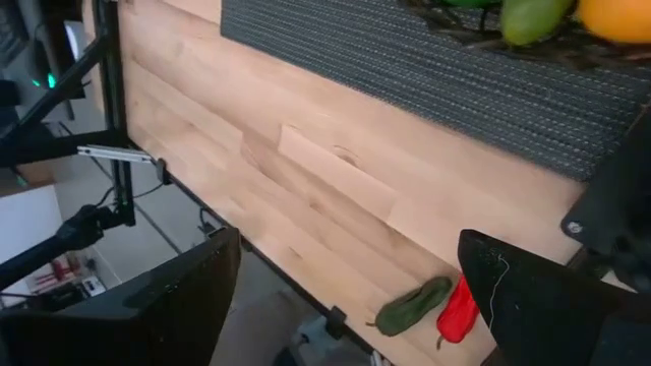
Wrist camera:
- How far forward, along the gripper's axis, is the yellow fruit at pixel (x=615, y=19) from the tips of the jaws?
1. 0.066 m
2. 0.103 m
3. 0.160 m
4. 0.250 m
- 1.
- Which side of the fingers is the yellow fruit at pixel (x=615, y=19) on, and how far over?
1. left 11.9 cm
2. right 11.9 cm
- 2.
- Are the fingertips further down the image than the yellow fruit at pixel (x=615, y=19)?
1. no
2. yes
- 2.
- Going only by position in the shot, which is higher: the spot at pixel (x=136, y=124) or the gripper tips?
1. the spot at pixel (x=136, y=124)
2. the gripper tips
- 1.
